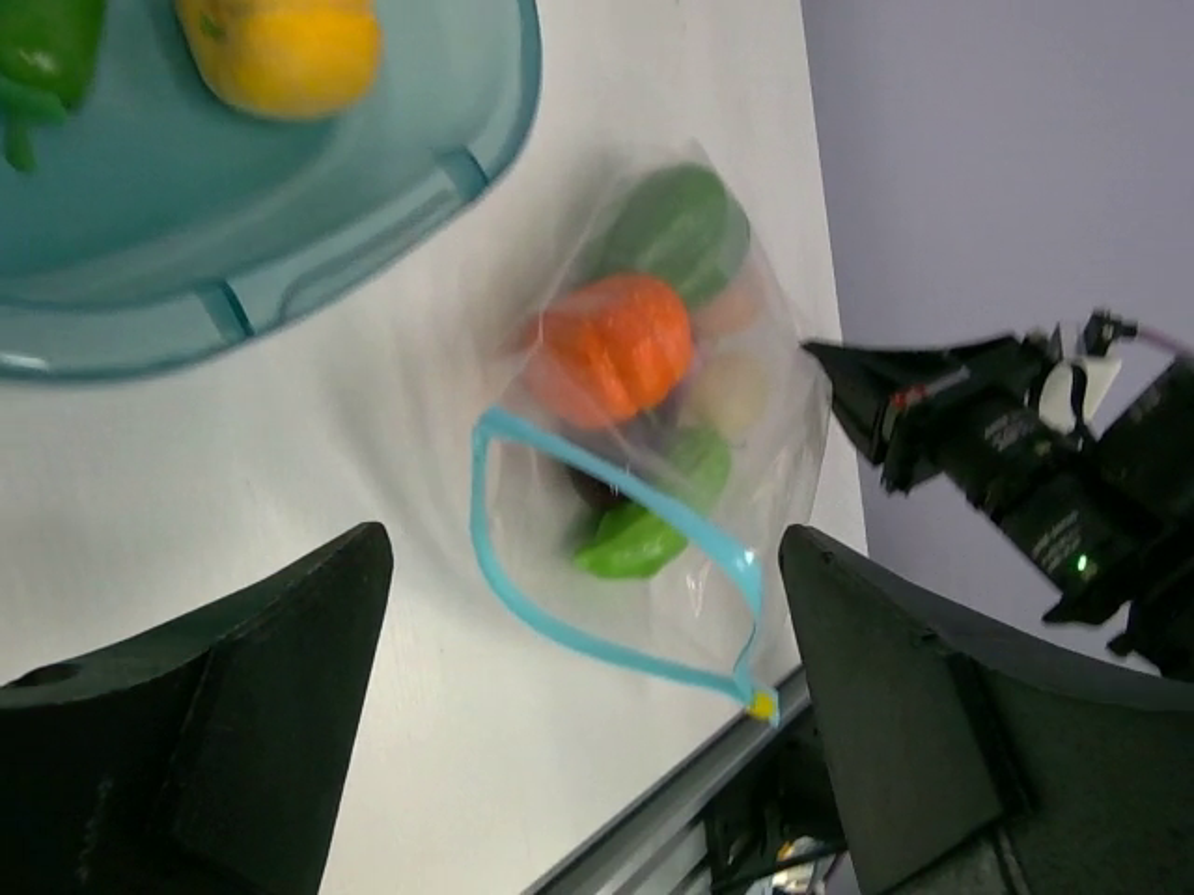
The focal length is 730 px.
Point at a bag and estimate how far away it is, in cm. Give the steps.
Pixel: (648, 448)
Endpoints: (610, 662), (697, 159)
Apparent size = sqrt((697 - 610)^2 + (662 - 159)^2) = 510 px
True size: about 27.0 cm
Distance = focal length * true size / apparent size = 730 * 27.0 / 510 = 38.6 cm
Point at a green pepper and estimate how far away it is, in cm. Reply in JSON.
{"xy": [47, 36], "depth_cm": 19.9}
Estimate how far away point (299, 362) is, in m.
0.28
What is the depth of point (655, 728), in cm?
42.9
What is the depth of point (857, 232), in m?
0.74
